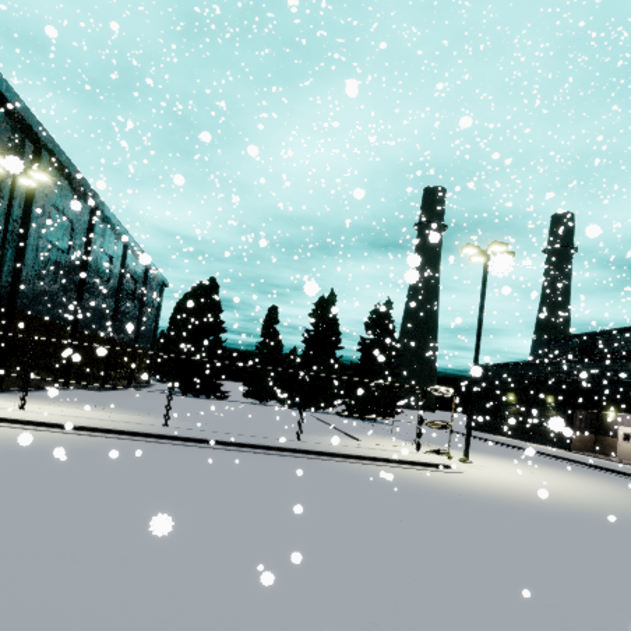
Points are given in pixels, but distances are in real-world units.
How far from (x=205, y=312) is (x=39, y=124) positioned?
30205 millimetres

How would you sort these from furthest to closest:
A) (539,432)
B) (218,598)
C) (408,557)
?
1. (539,432)
2. (408,557)
3. (218,598)

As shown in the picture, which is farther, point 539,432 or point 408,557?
point 539,432

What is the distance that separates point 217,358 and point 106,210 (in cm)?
2253

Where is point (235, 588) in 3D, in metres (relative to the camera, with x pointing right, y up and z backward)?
(-0.99, -3.38, -5.16)

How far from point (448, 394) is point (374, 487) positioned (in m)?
10.7

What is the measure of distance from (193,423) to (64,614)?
16.8 metres

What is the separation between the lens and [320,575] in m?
5.84

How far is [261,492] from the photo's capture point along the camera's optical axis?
10162mm

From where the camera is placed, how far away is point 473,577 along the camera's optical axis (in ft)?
21.2

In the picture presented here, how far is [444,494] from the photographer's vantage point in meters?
12.4

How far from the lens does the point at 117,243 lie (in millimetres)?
46520

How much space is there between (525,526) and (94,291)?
133 feet

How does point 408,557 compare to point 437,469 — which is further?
point 437,469

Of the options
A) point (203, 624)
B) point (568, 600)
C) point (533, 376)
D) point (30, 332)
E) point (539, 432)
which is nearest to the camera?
point (203, 624)

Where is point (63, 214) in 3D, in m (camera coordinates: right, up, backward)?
(-18.46, 7.16, -33.77)

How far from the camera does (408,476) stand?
14778 millimetres

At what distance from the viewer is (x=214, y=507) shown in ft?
27.8

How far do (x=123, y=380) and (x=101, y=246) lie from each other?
18.8m

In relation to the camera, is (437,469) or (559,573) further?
(437,469)

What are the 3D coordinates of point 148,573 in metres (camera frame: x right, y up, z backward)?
(-2.10, -3.26, -5.30)

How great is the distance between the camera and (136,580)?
5075mm

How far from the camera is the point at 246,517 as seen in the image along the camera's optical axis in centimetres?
807
